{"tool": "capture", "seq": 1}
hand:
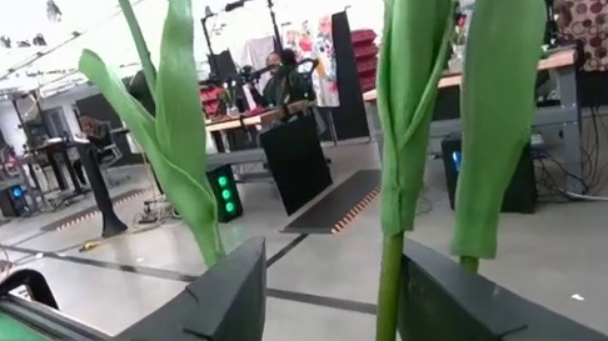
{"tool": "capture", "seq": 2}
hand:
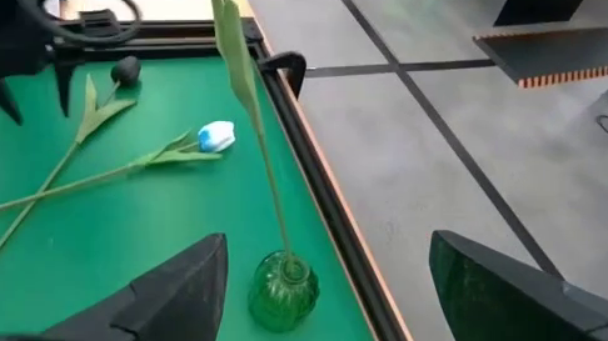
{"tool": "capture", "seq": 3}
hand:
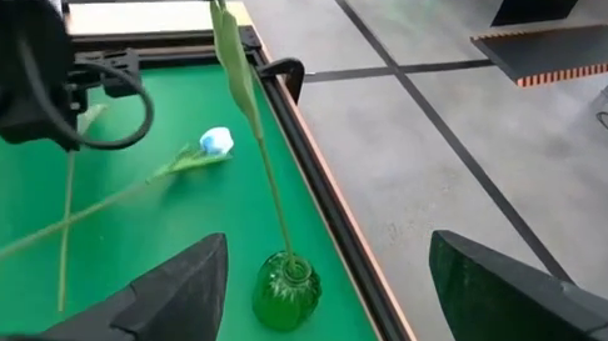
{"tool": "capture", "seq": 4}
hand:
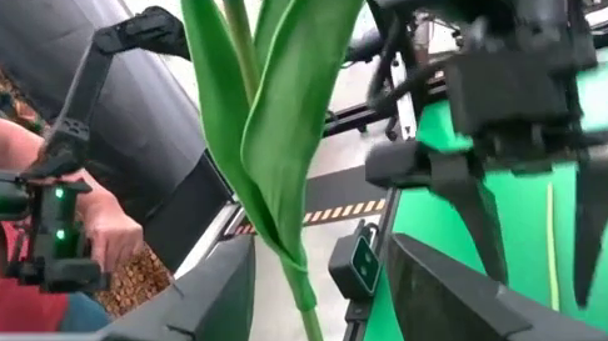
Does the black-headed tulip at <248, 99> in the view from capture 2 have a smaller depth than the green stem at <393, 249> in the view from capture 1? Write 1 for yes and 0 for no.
0
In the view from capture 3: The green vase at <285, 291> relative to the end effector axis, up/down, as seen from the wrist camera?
down by 6.9 inches
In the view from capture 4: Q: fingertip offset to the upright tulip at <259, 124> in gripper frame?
left by 0.6 inches; up by 1.5 inches; back by 0.4 inches
